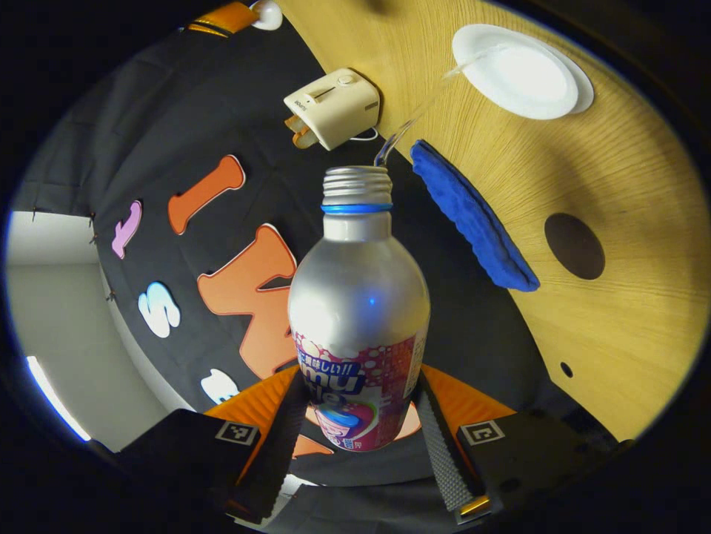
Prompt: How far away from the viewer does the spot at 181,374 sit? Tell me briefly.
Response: Looks like 0.620 m.

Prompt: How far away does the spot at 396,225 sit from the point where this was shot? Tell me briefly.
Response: Around 0.528 m.

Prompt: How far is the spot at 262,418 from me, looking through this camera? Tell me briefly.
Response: It's about 0.074 m away.

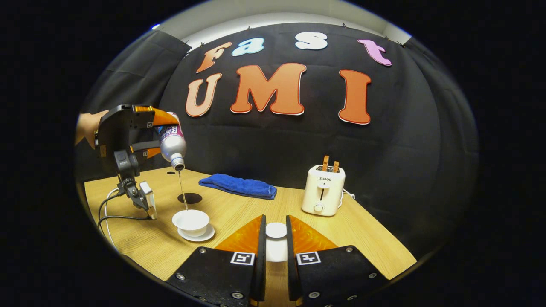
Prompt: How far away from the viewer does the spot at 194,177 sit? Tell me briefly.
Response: Looks like 0.665 m.

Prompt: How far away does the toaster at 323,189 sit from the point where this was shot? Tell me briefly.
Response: Around 0.366 m.

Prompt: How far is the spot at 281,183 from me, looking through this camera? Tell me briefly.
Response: It's about 0.644 m away.

